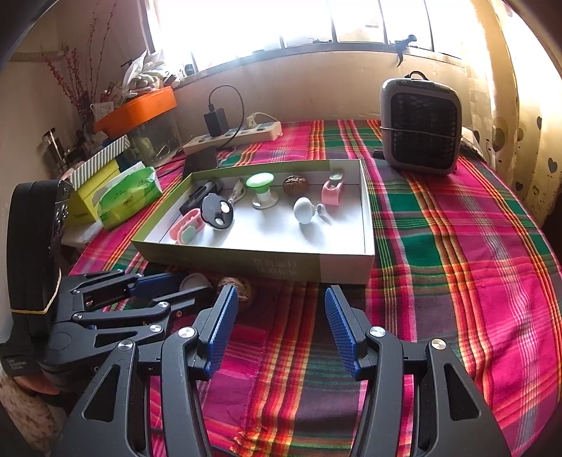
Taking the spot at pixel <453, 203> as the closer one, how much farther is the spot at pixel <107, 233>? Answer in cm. 10.8 cm.
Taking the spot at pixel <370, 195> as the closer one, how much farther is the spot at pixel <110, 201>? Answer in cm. 6.9 cm.
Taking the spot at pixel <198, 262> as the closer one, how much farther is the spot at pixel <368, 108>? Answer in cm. 29.0 cm.
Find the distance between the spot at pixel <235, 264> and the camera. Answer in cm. 17.4 cm.
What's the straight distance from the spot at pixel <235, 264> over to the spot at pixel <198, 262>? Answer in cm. 3.9 cm.
